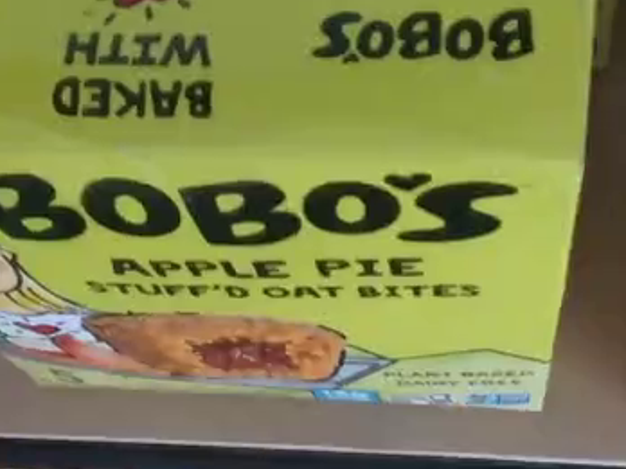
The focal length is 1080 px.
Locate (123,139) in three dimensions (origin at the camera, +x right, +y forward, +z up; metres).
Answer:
(-0.033, 0.191, 0.017)

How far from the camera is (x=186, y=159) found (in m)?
0.191

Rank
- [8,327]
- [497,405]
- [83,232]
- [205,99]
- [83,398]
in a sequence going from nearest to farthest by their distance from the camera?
1. [205,99]
2. [83,232]
3. [8,327]
4. [497,405]
5. [83,398]

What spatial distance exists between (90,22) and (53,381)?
0.162 metres

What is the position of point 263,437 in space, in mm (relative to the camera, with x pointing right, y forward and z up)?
(-15, 323, -61)

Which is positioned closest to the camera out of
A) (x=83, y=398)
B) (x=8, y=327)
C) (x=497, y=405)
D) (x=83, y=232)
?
(x=83, y=232)

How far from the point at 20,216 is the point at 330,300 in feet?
0.225

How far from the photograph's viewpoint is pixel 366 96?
18.6cm

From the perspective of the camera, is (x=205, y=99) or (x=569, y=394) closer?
(x=205, y=99)

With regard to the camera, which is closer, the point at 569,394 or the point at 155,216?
the point at 155,216

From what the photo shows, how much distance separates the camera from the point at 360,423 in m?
0.318

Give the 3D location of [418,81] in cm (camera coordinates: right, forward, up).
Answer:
(1.8, 18.6, 2.6)

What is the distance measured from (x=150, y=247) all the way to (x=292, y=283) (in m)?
0.032

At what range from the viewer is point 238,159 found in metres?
0.189

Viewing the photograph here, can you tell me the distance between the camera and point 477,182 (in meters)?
0.187

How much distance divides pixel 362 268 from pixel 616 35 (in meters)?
0.172

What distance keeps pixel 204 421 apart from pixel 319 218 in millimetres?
141

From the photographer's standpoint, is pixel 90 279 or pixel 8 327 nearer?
pixel 90 279

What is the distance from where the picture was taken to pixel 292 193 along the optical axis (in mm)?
195

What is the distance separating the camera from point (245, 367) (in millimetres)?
291

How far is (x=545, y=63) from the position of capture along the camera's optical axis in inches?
7.24

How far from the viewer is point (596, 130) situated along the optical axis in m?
0.341
